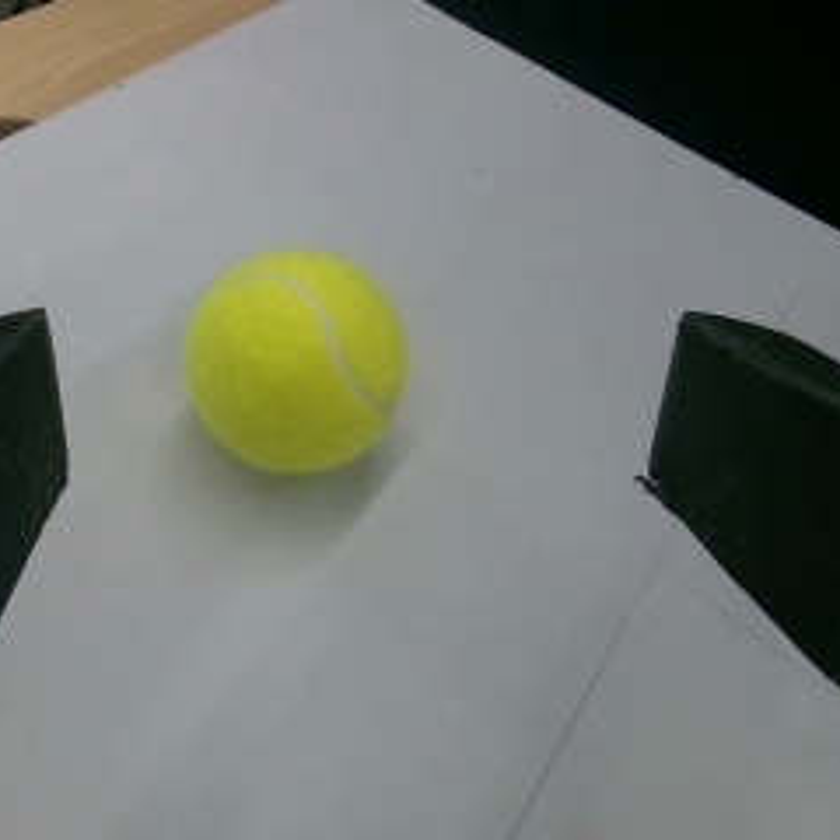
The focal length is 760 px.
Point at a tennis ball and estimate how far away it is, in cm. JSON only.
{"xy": [299, 358], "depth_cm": 20.1}
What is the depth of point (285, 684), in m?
0.207
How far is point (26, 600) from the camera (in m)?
0.207
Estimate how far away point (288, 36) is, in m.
0.401
